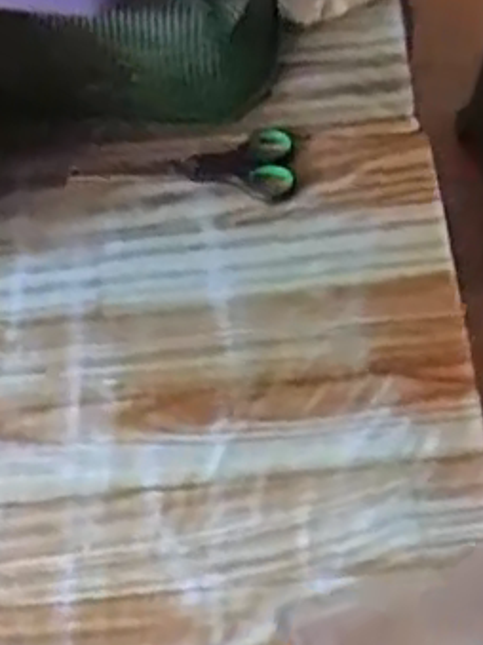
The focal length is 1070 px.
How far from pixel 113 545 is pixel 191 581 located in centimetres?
5.2

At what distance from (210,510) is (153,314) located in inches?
5.87

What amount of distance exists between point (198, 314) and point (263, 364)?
5.9 centimetres

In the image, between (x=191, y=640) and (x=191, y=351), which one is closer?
(x=191, y=640)

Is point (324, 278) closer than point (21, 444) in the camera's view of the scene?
No

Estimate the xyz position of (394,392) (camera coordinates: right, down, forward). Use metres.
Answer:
(0.096, 0.045, 0.675)

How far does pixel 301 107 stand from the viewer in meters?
0.817

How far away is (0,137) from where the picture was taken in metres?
0.789

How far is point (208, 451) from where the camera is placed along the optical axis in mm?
658

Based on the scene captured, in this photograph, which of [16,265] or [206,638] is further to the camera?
[16,265]

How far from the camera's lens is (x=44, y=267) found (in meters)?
0.738

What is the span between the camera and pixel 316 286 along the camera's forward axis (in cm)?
73.0

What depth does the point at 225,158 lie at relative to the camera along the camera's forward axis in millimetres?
792

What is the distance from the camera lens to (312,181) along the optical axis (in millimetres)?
780

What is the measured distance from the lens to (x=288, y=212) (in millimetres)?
770

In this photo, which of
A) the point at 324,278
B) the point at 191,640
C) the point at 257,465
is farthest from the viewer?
the point at 324,278

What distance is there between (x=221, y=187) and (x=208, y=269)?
0.072m

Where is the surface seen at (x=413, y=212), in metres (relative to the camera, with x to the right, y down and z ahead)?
(0.119, -0.076, 0.755)

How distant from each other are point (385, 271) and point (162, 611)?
0.278 meters

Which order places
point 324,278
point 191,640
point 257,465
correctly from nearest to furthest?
point 191,640, point 257,465, point 324,278

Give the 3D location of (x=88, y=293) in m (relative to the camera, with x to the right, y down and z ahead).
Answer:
(-0.104, -0.019, 0.727)

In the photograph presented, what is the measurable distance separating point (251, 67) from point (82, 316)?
24.5 centimetres

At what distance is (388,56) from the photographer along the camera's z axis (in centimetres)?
85.2
